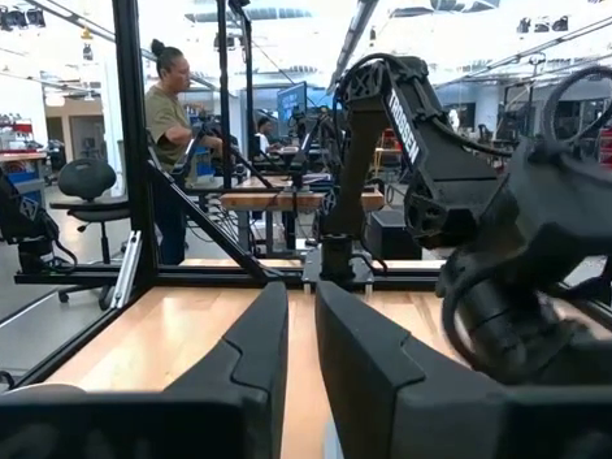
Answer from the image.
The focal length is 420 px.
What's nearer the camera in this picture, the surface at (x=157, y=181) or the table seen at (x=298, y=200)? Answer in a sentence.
Looking at the surface at (x=157, y=181) and the table seen at (x=298, y=200), what sits nearer the lens is the surface at (x=157, y=181).
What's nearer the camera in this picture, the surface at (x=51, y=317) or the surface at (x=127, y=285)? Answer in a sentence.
Looking at the surface at (x=51, y=317) and the surface at (x=127, y=285), what sits nearer the lens is the surface at (x=127, y=285).
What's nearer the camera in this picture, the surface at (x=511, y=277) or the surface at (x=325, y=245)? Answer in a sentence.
Looking at the surface at (x=511, y=277) and the surface at (x=325, y=245), what sits nearer the lens is the surface at (x=511, y=277).
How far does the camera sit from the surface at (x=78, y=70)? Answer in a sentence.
The camera is separated from the surface at (x=78, y=70) by 5.1 m.
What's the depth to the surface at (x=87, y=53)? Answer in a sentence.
Relative to the camera, the surface at (x=87, y=53) sits at a depth of 5.1 m.
